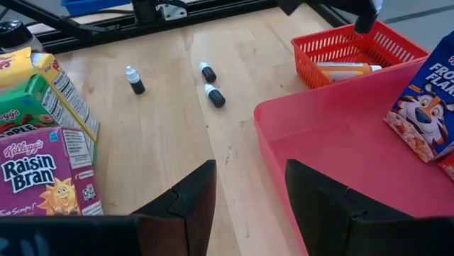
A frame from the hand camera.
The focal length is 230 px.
Prompt: From the wrist cam's point of view, where is the purple box seen at [39, 171] relative to the gripper's aim, horizontally and vertically?
a: right 0.185 meters / down 0.054 meters
b: left 0.185 meters / up 0.054 meters
c: left 0.185 meters / down 0.054 meters
d: right 0.185 meters / up 0.054 meters
Response: c: left 0.185 meters / down 0.054 meters

Prompt: What's the depth to the purple box seen at [39, 171]?
a: 0.117 meters
b: 0.376 meters
c: 0.210 meters
d: 0.066 meters
Response: c: 0.210 meters

